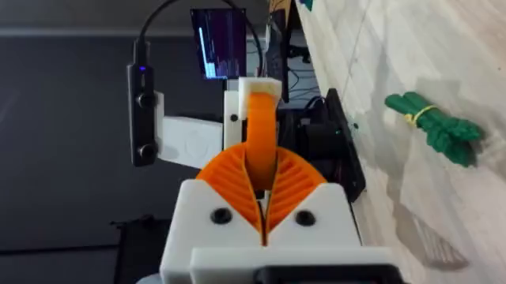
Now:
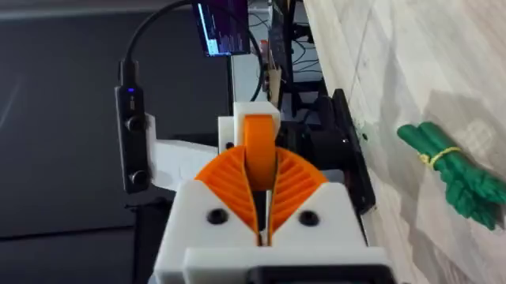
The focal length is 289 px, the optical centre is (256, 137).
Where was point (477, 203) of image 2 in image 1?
[453, 142]
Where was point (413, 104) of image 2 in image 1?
[398, 83]
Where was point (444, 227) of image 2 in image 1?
[427, 185]
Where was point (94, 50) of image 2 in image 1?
[93, 70]
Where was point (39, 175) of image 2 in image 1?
[23, 189]
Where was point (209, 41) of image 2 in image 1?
[207, 64]
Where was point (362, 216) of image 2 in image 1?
[353, 204]
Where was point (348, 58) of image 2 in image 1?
[341, 59]
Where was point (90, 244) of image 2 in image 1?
[68, 264]
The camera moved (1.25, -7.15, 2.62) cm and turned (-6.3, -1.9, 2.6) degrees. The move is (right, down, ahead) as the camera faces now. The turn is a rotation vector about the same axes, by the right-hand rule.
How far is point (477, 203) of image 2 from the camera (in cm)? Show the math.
Same point in image 1: (453, 142)
Lens distortion: small
Corrected for the turn = (453, 142) rotated by (6.3, 1.9, -2.6) degrees = (468, 100)
Shift in y = 100 − 203 = -103 px
Pixels from centre = 100 − 137 = -37 px
Depth = (focal length × move down − pixels from centre × move ahead) / shift = (289 × (-7.15) − (-37) × 2.62) / (-103) = (-2066.35 − (-96.94)) / (-103) = -1969.41 / (-103) = 19.1 cm
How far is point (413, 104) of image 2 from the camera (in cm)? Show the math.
Same point in image 1: (398, 83)
Lens distortion: small
Corrected for the turn = (398, 83) rotated by (6.3, 1.9, -2.6) degrees = (411, 41)
Shift in y = 41 − 104 = -63 px
Pixels from centre = 41 − 137 = -96 px
Depth = (focal length × move down − pixels from centre × move ahead) / shift = (289 × (-7.15) − (-96) × 2.62) / (-63) = (-2066.35 − (-251.52)) / (-63) = -1814.83 / (-63) = 28.8 cm
